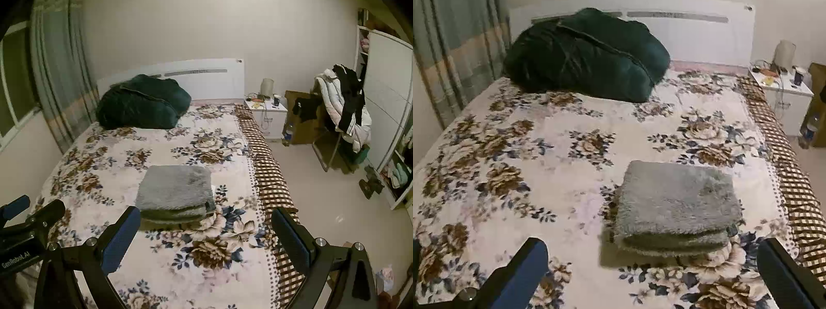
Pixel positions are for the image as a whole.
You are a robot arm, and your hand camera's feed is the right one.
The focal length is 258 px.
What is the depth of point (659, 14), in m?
1.497
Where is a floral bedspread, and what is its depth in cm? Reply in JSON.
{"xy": [547, 182], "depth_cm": 82.5}
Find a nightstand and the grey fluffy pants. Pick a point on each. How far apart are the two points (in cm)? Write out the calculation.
Nightstand: pixel (784, 89), depth ≈ 147.9 cm
Grey fluffy pants: pixel (677, 206), depth ≈ 58.8 cm
Difference across the image ≈ 101.8 cm
Depth difference = 147.9 - 58.8 = 89.1 cm
Distance = √(difference across the image² + depth difference²) = √(101.8² + 89.1²) = 135.3 cm
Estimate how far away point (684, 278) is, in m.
0.600
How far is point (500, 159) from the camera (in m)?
0.890
